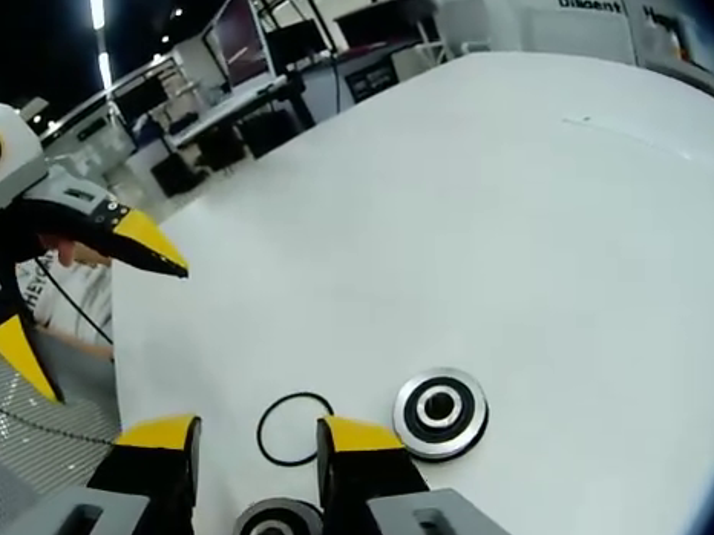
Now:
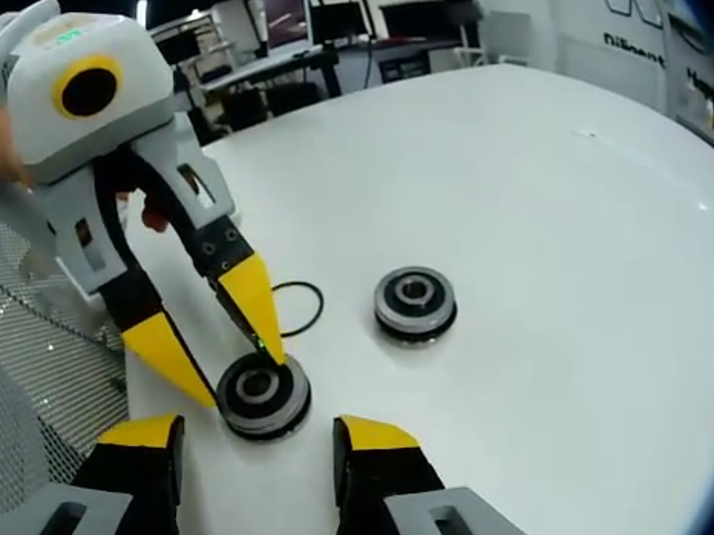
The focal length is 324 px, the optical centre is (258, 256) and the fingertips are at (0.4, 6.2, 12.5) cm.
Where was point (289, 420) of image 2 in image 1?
out of view
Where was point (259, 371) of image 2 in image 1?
[271, 525]
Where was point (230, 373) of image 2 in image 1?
[241, 525]
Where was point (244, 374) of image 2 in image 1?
[255, 529]
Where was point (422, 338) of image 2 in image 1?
[451, 458]
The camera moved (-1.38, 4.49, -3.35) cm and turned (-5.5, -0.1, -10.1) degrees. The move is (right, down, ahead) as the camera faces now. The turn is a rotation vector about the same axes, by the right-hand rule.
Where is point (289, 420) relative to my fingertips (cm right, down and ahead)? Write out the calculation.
In image 1: out of view, so can't triangulate
Depth ≈ 12.1 cm
Right of the camera ≈ 1.3 cm
Down from the camera ≈ 6.8 cm
Offset = (right, down, depth) − fingertips = (1.3, 6.8, 12.1) − (0.4, 6.2, 12.5) = (0.9, 0.6, -0.4) cm
Would the fingertips close on that exact spot? yes
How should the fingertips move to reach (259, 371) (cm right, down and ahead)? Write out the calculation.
In image 1: (271, 525)
Lens distortion: too large to triangulate
Depth ≈ 13.8 cm
Right of the camera ≈ 0.1 cm
Down from the camera ≈ 5.1 cm
Offset = (right, down, depth) − fingertips = (0.1, 5.1, 13.8) − (0.4, 6.2, 12.5) = (-0.3, -1.1, 1.3) cm
Would the fingertips close on that exact spot? maybe
